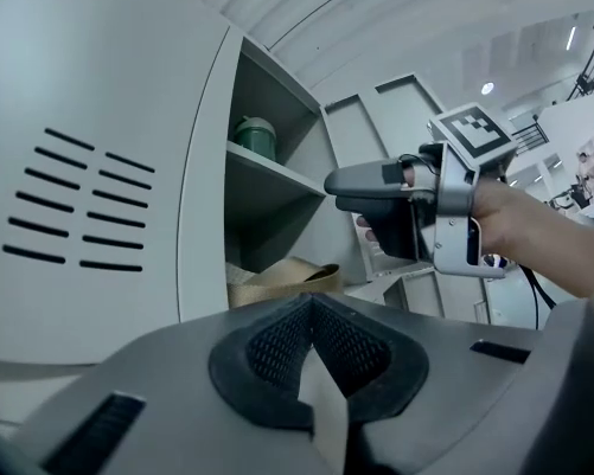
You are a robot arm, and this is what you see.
Prompt: How far from the camera would you say the point at <457, 168> is? [centimeters] Number only.
Response: 10.2

Prompt: What's the depth to the point at <295, 146>? [centimeters] Number only.
Response: 45.1

Prompt: Give me the difference in range between the point at <371, 62> and the point at <247, 107>, the first being farther. [centimeters] Number only.
Response: 56.7

Prompt: Judging by depth only, is the point at <164, 211> nearer to the viewer than the point at <276, 117>? (yes/no)
Response: yes

Prompt: What is the distance between the camera and the point at <379, 282>? [centimeters] Number only.
Response: 32.8

Prompt: If you measured straight from the point at <164, 211> to the point at <371, 62> with a ruler, what would you get? [centimeters] Number only.
Response: 169.1

